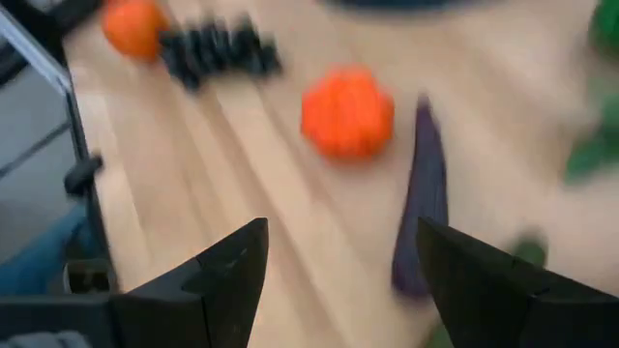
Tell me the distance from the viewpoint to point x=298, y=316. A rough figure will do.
25cm.
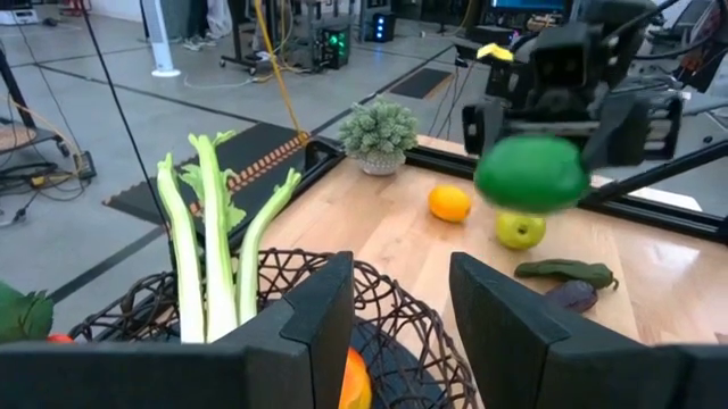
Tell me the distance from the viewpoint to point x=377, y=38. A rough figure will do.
588cm.
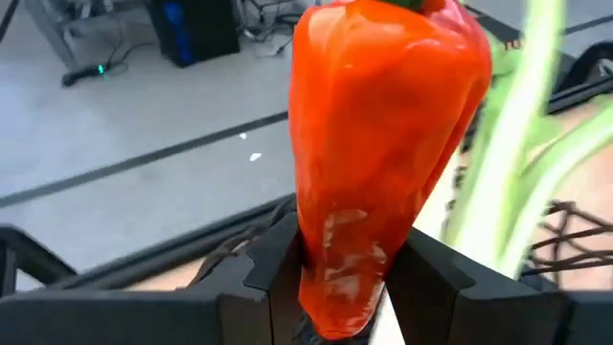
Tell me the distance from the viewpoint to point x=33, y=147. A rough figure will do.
163cm.
